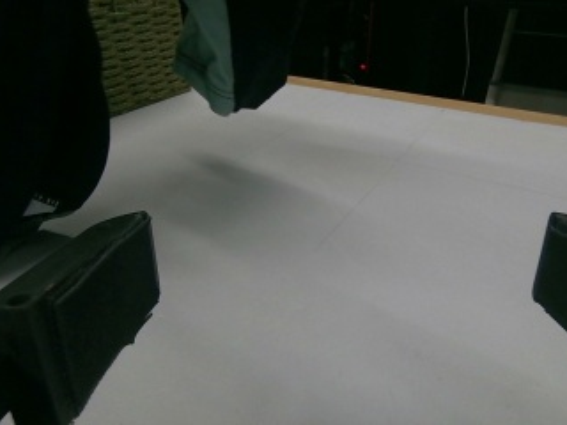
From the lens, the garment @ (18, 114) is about 19.1 centimetres away.
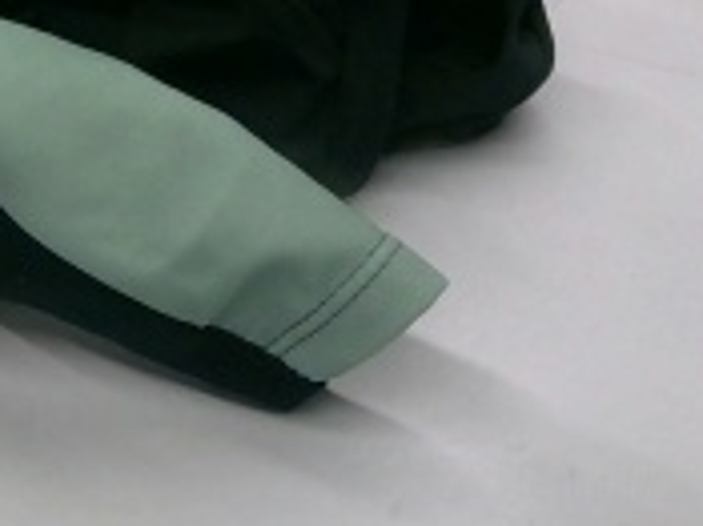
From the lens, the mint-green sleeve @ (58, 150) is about 16.4 centimetres away.
